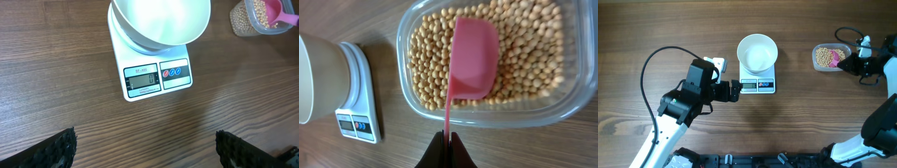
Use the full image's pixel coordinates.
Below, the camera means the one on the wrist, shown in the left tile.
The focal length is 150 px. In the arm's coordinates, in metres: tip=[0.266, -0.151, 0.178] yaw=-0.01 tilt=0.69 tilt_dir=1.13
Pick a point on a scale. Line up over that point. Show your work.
Scale: at (156, 76)
Where the gripper would land: (114, 118)
Gap right in the picture ≈ 0.075 m
Gap up in the picture ≈ 0.082 m
Picture right, in the arm's axes = (cos(yaw), sin(yaw)) = (cos(-0.01), sin(-0.01)) = (1.000, -0.010)
Picture up, in the arm's axes = (-sin(yaw), cos(yaw)) = (0.010, 1.000)
Move = gap right × picture right + gap up × picture up = 0.075 × (1.000, -0.010) + 0.082 × (0.010, 1.000) = (0.076, 0.081) m
Target = tip + move = (0.266, -0.151) + (0.076, 0.081) = (0.342, -0.070) m
Length of the move = √(0.076² + 0.081²) = 0.111 m
Lined up to begin with (within 0.02 m)? 0.111 ≥ 0.02, so no
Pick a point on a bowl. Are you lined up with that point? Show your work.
Bowl: at (158, 21)
Where the gripper would land: (114, 118)
Gap right in the picture ≈ 0.070 m
Gap up in the picture ≈ 0.185 m
Picture right, in the arm's axes = (cos(yaw), sin(yaw)) = (cos(-0.01), sin(-0.01)) = (1.000, -0.010)
Picture up, in the arm's axes = (-sin(yaw), cos(yaw)) = (0.010, 1.000)
Move = gap right × picture right + gap up × picture up = 0.070 × (1.000, -0.010) + 0.185 × (0.010, 1.000) = (0.072, 0.184) m
Target = tip + move = (0.266, -0.151) + (0.072, 0.184) = (0.338, 0.033) m
Length of the move = √(0.072² + 0.184²) = 0.198 m
Lined up (within 0.02 m)? 0.198 ≥ 0.02, so no
